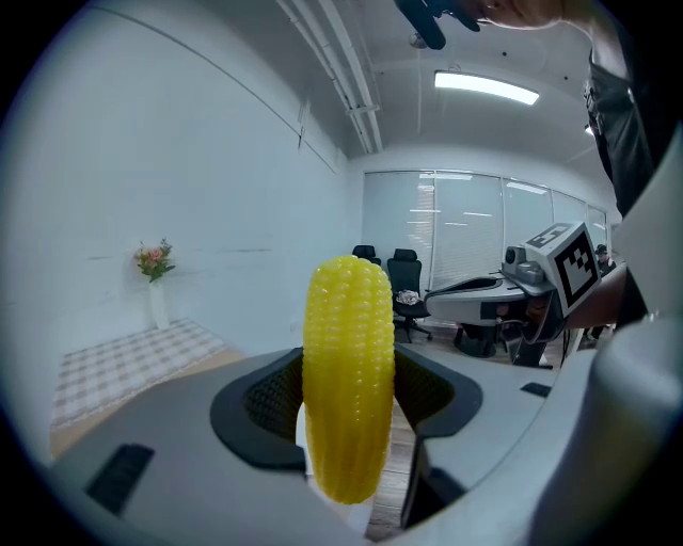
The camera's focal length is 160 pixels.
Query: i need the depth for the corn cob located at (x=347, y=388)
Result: Estimated at 65 millimetres.
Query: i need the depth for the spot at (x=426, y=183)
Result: Estimated at 2094 millimetres.
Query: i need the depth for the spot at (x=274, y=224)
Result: Estimated at 1120 millimetres.
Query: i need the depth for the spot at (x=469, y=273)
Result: Estimated at 2009 millimetres.
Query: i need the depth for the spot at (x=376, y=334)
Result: Estimated at 73 millimetres.
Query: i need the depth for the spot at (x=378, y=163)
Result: Estimated at 2255 millimetres.
